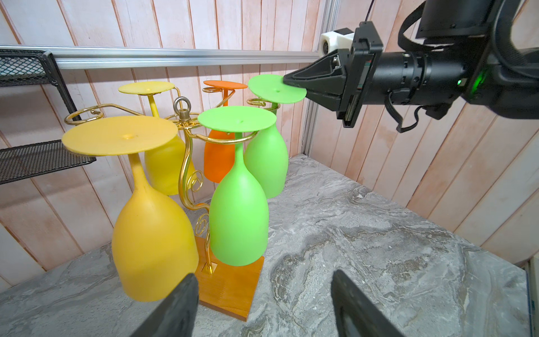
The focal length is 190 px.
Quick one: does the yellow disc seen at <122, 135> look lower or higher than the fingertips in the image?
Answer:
In the image, the yellow disc seen at <122, 135> appears higher than the fingertips.
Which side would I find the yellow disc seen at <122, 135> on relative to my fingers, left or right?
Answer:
Left, no doubt.
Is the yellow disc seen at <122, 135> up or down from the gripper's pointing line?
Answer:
The gripper should go up.
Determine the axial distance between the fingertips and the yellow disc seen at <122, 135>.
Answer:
Roughly 83 mm ahead of the tips.
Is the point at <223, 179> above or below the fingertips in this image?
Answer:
In the image, the point at <223, 179> is above the fingertips.
